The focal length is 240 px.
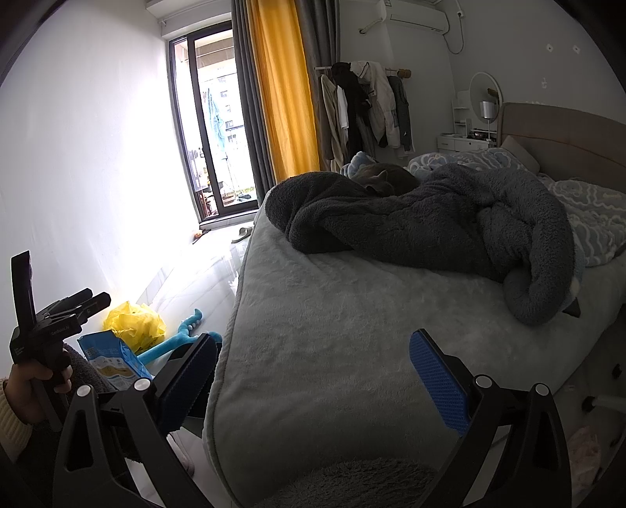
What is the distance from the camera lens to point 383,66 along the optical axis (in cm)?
168.6

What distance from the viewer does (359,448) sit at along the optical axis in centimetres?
18.0

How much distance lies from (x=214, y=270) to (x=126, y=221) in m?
0.70

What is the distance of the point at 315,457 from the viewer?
17.9 cm

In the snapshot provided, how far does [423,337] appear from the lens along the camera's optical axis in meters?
0.10

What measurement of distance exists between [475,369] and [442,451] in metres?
0.11

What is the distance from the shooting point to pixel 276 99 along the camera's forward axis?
1.69 metres

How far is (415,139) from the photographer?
2.10 meters

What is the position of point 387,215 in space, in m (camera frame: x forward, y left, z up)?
(0.528, -0.170, 0.113)

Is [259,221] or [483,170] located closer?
[483,170]

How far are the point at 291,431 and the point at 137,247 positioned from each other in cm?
157.3

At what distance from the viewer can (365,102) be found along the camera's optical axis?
65.23 inches

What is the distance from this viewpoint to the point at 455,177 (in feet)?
1.66

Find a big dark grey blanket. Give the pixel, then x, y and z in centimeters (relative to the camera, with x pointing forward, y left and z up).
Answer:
[430,222], at (45.2, -24.3, 8.5)

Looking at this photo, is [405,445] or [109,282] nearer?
[405,445]

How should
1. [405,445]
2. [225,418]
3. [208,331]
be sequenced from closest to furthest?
[405,445] < [225,418] < [208,331]

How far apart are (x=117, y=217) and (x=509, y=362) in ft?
5.61

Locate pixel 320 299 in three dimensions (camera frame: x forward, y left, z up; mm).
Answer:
(401, -12, -59)
